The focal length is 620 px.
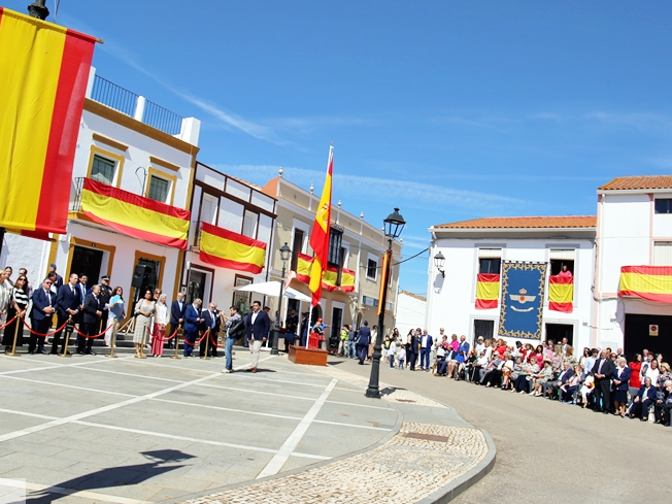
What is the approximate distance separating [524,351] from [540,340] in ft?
22.7

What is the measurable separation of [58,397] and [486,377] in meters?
15.9

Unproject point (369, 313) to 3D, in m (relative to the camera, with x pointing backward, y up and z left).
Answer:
(-40.27, -4.03, -2.19)

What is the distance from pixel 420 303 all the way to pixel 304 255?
2076 cm

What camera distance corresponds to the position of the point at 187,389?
37.6ft

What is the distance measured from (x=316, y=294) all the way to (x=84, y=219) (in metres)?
7.90

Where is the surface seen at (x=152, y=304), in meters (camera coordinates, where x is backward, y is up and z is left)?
(-16.66, -1.41, 4.94)

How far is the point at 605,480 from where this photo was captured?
311 inches

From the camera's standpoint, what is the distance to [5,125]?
172 inches

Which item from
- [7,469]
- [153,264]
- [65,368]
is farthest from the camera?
[153,264]

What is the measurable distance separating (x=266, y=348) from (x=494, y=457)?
17.7 metres

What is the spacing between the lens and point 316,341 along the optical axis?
24.9 metres

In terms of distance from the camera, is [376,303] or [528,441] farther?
[376,303]

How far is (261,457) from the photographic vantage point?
22.3 feet

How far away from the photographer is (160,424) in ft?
25.8

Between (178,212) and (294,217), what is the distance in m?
9.24

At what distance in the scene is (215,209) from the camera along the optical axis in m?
26.4

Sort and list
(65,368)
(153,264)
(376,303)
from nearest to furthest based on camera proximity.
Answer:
1. (65,368)
2. (153,264)
3. (376,303)

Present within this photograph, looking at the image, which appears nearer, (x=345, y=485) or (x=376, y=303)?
(x=345, y=485)

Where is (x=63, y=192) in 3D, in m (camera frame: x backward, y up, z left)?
(-4.58, 0.44, 2.02)

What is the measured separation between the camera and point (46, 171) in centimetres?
450

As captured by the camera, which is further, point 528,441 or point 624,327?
point 624,327

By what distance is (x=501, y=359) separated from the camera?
69.5ft
